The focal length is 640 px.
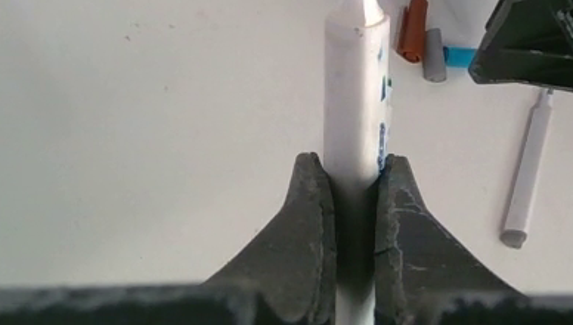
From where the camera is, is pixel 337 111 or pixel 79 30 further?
pixel 79 30

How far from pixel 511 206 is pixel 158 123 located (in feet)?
0.64

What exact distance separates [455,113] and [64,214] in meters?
0.21

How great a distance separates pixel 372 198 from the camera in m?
0.12

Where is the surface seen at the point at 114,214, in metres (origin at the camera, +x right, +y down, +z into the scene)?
(-0.071, 0.021, 0.280)

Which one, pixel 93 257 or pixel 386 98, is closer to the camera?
pixel 386 98

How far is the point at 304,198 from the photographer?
11.2 cm

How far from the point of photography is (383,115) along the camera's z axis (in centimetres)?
11.6

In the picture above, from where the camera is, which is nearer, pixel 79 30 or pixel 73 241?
pixel 73 241

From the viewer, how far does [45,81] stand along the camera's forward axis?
0.938ft

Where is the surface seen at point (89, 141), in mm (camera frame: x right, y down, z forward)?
(-83, -10, 286)

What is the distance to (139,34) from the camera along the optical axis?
1.007 ft

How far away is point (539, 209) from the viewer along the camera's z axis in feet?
1.18

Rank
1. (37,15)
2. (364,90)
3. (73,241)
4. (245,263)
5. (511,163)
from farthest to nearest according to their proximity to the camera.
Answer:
(511,163), (37,15), (73,241), (364,90), (245,263)

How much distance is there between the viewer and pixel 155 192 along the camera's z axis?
0.29 m

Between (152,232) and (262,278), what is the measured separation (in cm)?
20.9

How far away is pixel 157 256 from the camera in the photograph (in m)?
0.28

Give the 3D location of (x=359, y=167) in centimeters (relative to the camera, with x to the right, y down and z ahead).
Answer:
(1.4, 0.1, 11.7)

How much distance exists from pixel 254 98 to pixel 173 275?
0.09 meters

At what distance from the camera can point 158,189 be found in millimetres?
290

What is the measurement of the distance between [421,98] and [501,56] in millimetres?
54

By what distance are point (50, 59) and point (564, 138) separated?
0.30 meters

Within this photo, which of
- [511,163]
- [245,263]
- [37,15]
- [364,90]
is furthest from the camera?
[511,163]
